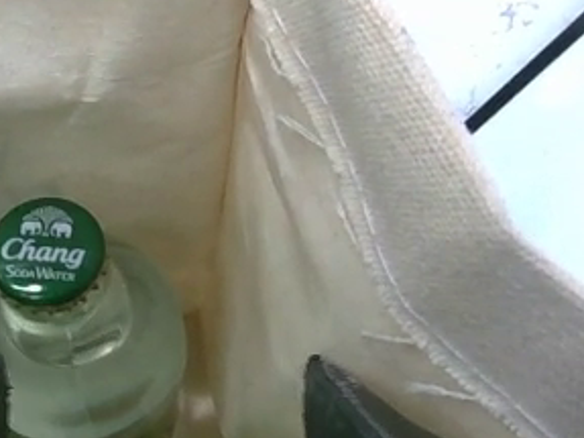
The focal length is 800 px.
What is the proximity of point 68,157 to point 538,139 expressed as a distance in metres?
0.193

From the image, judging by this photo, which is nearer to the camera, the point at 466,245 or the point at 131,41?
the point at 466,245

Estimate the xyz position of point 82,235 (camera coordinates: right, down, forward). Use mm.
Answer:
(-47, 4, 175)

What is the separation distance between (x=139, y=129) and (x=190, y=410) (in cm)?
16.4

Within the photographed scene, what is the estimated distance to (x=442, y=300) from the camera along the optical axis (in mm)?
118

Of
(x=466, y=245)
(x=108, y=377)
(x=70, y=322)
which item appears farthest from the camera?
(x=108, y=377)

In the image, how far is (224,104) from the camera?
0.176m

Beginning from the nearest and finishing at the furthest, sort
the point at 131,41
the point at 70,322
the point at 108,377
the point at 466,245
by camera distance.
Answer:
the point at 466,245 < the point at 131,41 < the point at 70,322 < the point at 108,377

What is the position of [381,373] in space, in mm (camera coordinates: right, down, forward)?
(15, 26, 138)

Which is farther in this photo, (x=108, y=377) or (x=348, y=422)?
(x=108, y=377)

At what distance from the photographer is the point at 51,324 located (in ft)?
0.588

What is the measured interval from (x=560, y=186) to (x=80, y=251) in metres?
0.193

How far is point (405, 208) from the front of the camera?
0.385ft

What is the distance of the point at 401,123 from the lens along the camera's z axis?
0.112 metres

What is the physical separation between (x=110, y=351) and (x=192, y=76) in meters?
0.079

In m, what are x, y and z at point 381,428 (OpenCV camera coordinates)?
(0.012, 0.029, 0.110)

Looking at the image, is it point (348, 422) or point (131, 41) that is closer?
point (348, 422)

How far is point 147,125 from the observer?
17.1 centimetres

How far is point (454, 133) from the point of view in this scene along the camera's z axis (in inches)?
4.21

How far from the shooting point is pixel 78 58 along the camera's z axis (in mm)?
144

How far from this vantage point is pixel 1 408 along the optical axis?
0.141 m

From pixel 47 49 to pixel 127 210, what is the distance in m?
0.070
